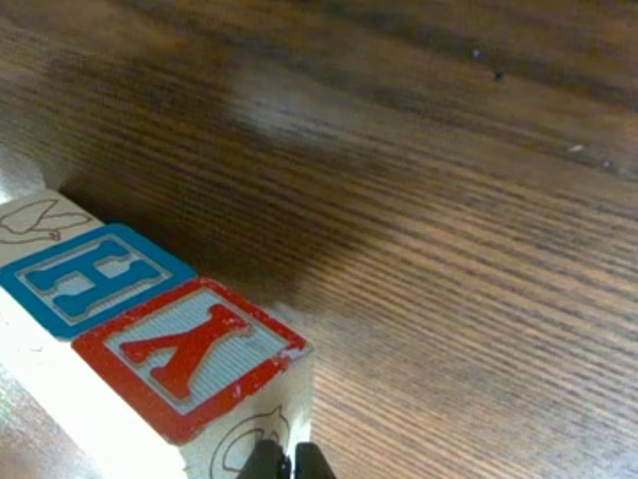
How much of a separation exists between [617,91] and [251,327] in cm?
6.4

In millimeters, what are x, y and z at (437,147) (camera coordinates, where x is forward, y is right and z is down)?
(91, 18, -14)

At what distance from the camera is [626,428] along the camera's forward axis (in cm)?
9.6

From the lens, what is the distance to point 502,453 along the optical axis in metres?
0.111

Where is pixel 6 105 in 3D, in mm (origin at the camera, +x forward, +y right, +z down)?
(141, -80, -34)

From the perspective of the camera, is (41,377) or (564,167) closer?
(564,167)

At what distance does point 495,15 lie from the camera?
0.260ft

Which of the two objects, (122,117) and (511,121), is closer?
(511,121)

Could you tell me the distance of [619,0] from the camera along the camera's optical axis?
2.84 inches

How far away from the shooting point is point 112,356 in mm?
90

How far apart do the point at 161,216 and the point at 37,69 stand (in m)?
0.045

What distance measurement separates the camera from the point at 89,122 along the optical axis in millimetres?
129

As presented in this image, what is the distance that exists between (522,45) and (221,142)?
0.057 meters

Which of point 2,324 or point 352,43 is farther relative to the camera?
point 2,324

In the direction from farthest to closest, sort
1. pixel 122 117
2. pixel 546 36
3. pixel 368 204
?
pixel 122 117 > pixel 368 204 > pixel 546 36

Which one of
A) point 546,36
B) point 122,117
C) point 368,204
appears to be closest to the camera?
point 546,36

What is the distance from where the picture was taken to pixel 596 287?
8.9cm

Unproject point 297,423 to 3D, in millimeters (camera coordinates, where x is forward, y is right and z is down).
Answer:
(98, -4, 32)

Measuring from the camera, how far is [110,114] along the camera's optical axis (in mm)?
124

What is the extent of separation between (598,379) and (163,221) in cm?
9.3

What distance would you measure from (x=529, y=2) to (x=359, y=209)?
0.137 feet

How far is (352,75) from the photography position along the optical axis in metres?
0.093
